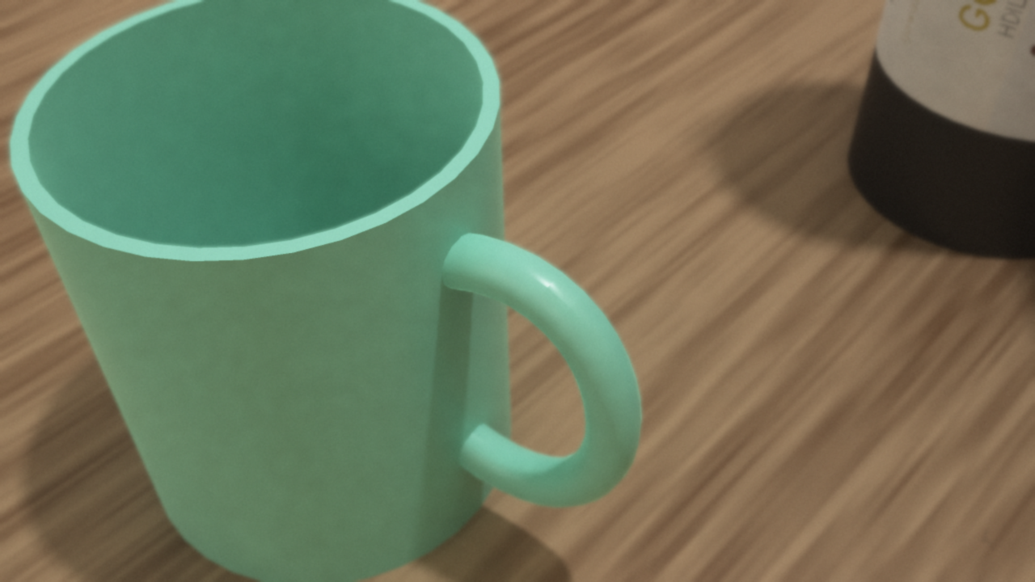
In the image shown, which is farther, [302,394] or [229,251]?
[302,394]

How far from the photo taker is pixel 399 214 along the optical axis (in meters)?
0.16

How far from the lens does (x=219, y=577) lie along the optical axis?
222 mm

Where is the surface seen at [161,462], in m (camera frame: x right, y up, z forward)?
(-0.070, -0.034, 0.204)

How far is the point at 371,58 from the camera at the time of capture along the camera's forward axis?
0.726 feet

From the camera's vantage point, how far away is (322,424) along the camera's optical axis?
0.18m

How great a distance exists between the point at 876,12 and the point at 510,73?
140 mm

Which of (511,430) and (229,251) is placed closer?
(229,251)

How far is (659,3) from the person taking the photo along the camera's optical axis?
0.39m

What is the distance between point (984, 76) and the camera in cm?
25.6

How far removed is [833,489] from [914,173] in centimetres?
9.9

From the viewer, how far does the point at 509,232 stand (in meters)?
0.30

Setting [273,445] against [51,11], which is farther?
[51,11]

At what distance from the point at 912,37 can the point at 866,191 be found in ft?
0.17

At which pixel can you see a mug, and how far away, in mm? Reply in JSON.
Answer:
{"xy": [324, 337], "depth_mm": 170}

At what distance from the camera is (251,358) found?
170mm

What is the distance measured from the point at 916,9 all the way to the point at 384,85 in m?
0.14

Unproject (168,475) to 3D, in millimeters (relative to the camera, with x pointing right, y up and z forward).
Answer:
(-69, -37, 206)
